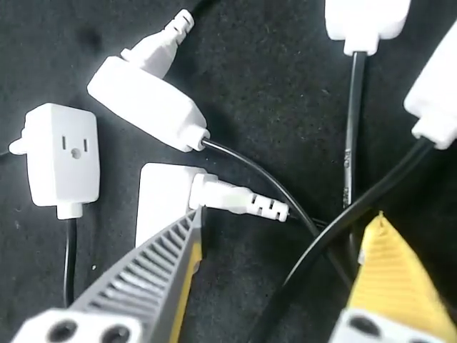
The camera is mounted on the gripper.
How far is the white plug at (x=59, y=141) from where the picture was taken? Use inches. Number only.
6.1
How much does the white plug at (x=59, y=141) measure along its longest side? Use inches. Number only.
2.2
